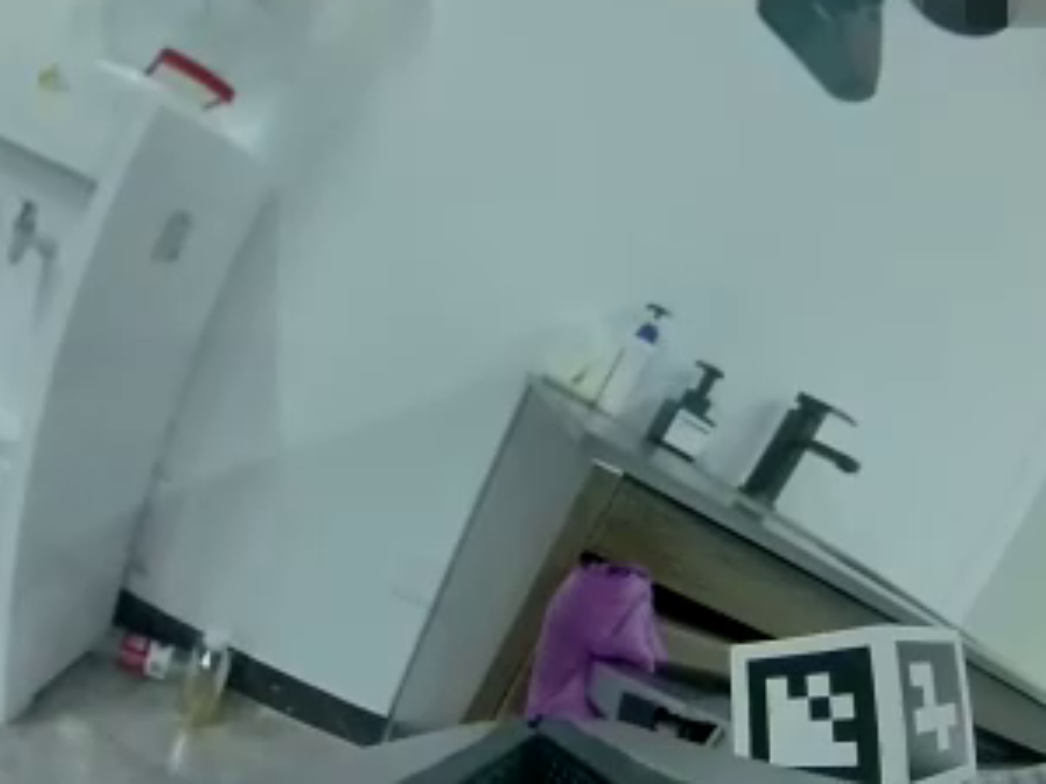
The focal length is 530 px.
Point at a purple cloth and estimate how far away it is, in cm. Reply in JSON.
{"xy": [606, 607], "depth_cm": 31.0}
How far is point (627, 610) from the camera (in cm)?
30.6
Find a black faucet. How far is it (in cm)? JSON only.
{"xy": [799, 432], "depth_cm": 75.7}
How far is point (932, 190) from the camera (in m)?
0.733
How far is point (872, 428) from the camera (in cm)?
82.2
